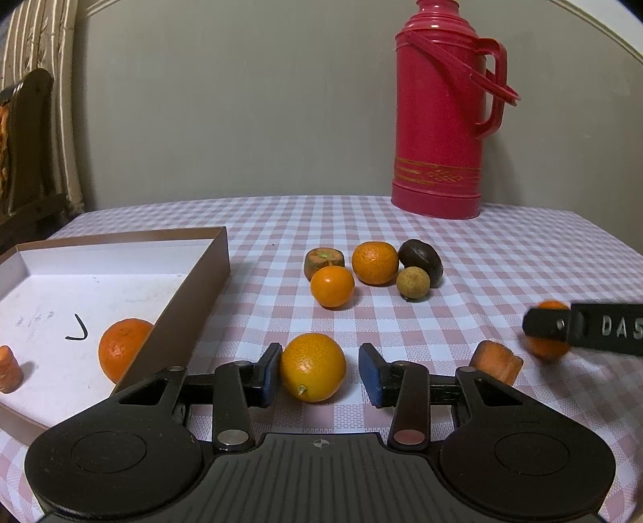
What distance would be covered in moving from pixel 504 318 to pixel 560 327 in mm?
82

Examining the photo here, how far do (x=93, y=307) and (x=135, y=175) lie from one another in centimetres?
45.9

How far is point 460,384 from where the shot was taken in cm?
8.4

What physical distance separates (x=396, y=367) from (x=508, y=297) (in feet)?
0.596

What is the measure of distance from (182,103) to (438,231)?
51.4cm

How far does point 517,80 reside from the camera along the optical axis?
406 mm

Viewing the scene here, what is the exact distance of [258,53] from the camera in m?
0.426

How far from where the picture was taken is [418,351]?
0.571 ft

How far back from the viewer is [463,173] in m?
0.378

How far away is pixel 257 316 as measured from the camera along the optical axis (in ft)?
0.684

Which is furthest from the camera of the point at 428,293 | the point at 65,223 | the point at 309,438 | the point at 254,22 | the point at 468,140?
the point at 65,223

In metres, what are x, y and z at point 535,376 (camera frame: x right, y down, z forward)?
(0.131, 0.061, 0.142)

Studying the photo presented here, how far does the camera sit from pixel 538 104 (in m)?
0.421

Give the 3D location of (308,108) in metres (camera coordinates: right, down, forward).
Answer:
(-0.021, -0.298, 0.475)

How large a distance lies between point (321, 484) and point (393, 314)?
169 millimetres

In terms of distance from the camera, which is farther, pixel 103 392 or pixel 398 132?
pixel 398 132

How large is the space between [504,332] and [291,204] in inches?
14.40

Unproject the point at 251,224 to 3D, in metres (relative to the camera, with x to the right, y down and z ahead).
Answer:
(-0.092, -0.069, 0.387)

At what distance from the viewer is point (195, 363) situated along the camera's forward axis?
0.540 feet

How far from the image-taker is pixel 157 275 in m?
0.257

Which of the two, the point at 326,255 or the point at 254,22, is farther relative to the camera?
the point at 254,22

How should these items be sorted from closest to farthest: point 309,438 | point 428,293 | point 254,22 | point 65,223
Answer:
point 309,438 < point 428,293 < point 254,22 < point 65,223

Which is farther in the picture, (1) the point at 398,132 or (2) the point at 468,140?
(1) the point at 398,132
